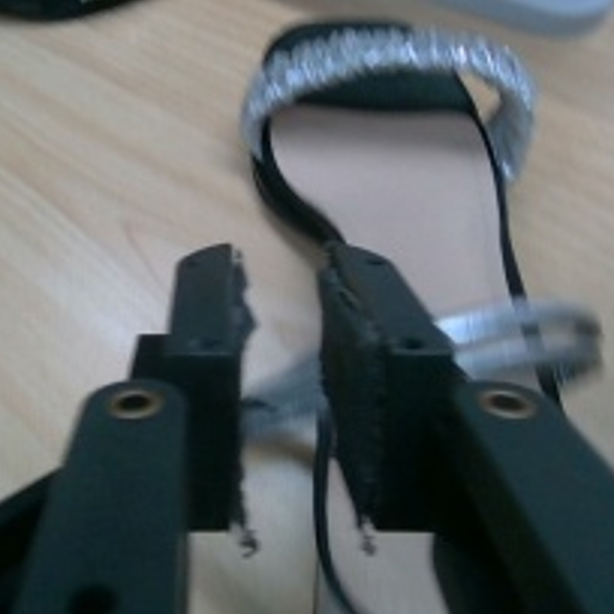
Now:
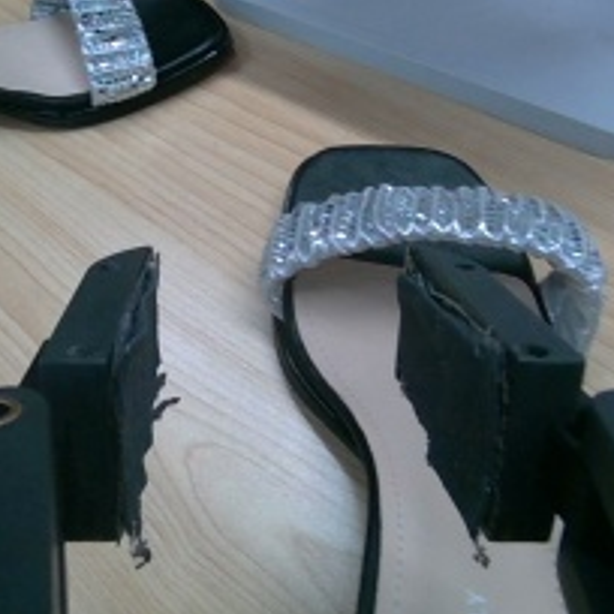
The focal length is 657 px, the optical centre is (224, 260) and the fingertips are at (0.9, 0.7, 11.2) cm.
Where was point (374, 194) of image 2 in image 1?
[340, 36]
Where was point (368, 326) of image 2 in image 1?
[339, 157]
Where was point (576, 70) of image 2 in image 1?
out of view
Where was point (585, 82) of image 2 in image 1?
out of view
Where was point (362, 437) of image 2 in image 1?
[334, 232]
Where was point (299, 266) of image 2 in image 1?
[277, 102]
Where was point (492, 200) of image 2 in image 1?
[442, 38]
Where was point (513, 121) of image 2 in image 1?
[462, 10]
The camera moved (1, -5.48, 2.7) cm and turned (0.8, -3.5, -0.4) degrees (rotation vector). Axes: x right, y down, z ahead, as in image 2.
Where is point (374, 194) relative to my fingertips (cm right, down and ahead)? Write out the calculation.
Same point in image 1: (340, 36)
Lens distortion: small
Without the rotation = (340, 36) rotated by (-0.8, 3.5, 0.4) degrees = (383, 44)
Disparity in y = 44 - 194 = -150 px
Pixels from centre = 44 - 260 = -216 px
Depth = (focal length * move down - pixels from centre * move ahead) / disparity = (657 * (-5.48) - (-216) * 2.7) / (-150) = (-3600.36 - (-583.2)) / (-150) = -3017.16 / (-150) = 20.1 cm
Right of the camera = (x - centre x) * depth / focal length = (374 - 224) * 20.1 / 657 = 4.6 cm
Down from the camera = (y - centre y) * depth / focal length = (194 - 260) * 20.1 / 657 = -2.0 cm
Offset = (right, down, depth) - fingertips = (4.6, -2.0, 20.1) - (0.9, 0.7, 11.2) = (3.7, -2.7, 8.9) cm
Between the fingers? no
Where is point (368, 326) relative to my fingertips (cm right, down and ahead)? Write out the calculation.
Same point in image 1: (339, 157)
Lens distortion: small
Without the rotation = (339, 157) rotated by (-0.8, 3.5, 0.4) degrees = (381, 166)
Disparity in y = 166 - 326 = -160 px
Pixels from centre = 166 - 260 = -94 px
Depth = (focal length * move down - pixels from centre * move ahead) / disparity = (657 * (-5.48) - (-94) * 2.7) / (-160) = (-3600.36 - (-253.8)) / (-160) = -3346.56 / (-160) = 20.9 cm
Right of the camera = (x - centre x) * depth / focal length = (368 - 224) * 20.9 / 657 = 4.6 cm
Down from the camera = (y - centre y) * depth / focal length = (326 - 260) * 20.9 / 657 = 2.1 cm
Offset = (right, down, depth) - fingertips = (4.6, 2.1, 20.9) - (0.9, 0.7, 11.2) = (3.7, 1.4, 9.7) cm
Between the fingers? no
